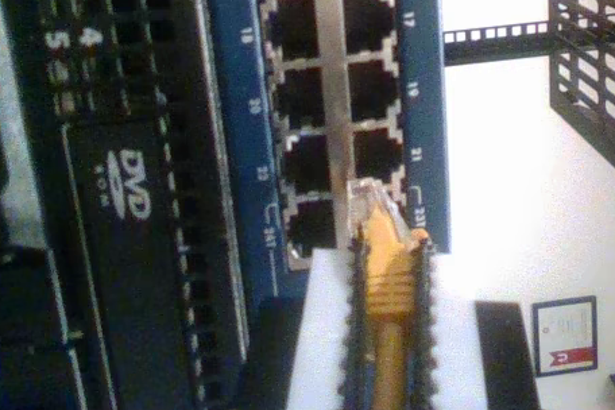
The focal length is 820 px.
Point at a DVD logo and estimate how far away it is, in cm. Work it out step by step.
Pixel: (127, 173)
Endpoints: (122, 149), (132, 215)
Size in the image = √((132 − 122)² + (215 − 149)²) = 67 px
Physical size ≈ 1.2 cm
Distance = focal length × physical size / size in the image = 820 × 1.2 / 67 = 14.7 cm
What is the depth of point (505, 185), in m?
2.76
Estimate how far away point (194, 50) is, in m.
0.14
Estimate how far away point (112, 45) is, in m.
0.14
